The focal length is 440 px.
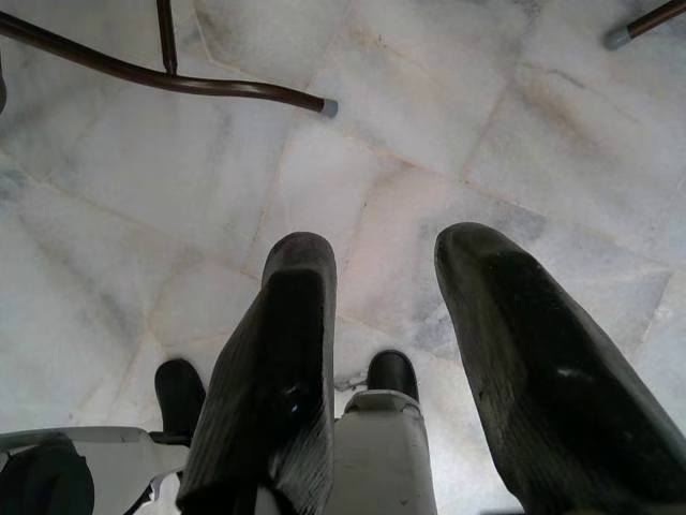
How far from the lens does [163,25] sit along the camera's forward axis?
0.565m

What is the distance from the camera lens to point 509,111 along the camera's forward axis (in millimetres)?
639

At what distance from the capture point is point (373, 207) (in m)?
0.644

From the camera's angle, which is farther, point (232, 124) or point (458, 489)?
point (232, 124)

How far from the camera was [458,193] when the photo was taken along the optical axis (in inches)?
24.98

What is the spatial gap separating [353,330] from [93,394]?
0.417 m

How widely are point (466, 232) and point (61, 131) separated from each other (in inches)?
32.49

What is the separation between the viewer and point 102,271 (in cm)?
68.1

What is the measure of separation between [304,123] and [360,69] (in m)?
0.120

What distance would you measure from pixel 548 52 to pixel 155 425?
0.813 m

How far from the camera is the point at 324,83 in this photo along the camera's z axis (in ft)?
2.198

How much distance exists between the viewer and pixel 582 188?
0.621m

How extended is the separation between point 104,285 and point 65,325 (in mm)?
89

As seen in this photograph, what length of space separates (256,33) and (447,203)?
0.406 m

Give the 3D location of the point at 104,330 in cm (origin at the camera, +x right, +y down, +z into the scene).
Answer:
(-37.5, 12.3, 67.4)

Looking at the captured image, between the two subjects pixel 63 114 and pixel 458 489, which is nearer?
pixel 458 489

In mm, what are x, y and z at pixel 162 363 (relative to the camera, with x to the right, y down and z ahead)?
(-279, 170, 662)

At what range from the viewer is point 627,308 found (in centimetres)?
60.7

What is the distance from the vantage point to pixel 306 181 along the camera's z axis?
0.658 meters

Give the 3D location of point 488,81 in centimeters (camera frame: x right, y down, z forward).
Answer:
(21.4, -25.5, 64.5)
